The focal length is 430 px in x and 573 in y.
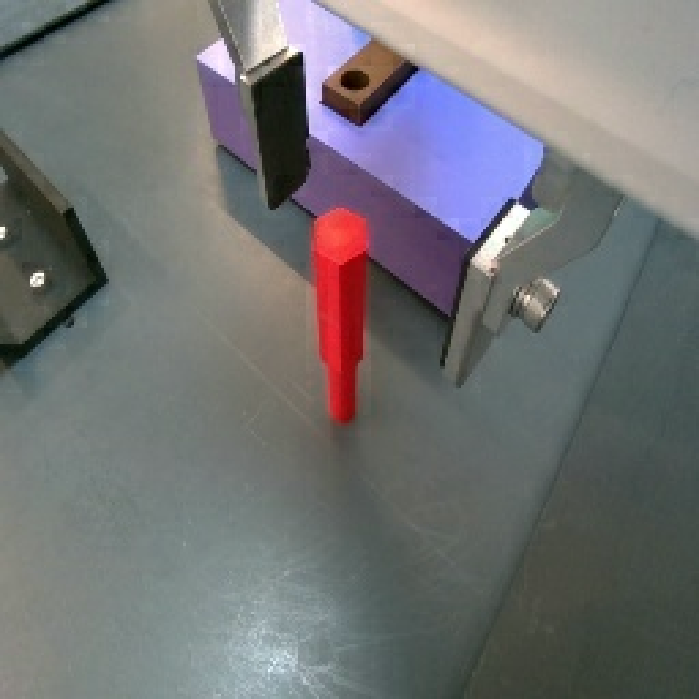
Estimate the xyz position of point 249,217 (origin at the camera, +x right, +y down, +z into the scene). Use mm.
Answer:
(-66, -71, 307)

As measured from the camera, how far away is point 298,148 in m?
0.17

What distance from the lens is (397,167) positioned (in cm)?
24.5

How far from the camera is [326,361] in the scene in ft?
0.65

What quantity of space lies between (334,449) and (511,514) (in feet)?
0.31

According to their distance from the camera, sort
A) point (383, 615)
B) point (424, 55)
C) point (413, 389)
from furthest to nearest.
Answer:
point (413, 389) > point (383, 615) > point (424, 55)

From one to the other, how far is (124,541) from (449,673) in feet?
0.52

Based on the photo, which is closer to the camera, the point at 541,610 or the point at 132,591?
the point at 541,610

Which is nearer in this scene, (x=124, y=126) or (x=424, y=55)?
(x=424, y=55)

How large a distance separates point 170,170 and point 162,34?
168 mm

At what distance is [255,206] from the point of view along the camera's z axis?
31.1 cm

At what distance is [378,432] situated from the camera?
232mm

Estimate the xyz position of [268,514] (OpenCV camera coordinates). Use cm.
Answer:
(-3.6, 6.2, 21.3)

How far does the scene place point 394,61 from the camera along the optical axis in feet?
0.91

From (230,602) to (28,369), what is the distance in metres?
0.17

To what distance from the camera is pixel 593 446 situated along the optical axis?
0.21 m

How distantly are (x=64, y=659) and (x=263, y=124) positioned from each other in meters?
0.19

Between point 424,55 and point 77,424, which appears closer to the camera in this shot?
point 424,55

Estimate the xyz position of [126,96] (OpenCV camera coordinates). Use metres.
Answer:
(-0.190, -0.168, 0.374)

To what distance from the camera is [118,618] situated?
193mm

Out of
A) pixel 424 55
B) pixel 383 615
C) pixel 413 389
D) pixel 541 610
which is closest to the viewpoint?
pixel 424 55

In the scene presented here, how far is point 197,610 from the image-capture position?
0.637 feet

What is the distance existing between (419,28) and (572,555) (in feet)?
0.56
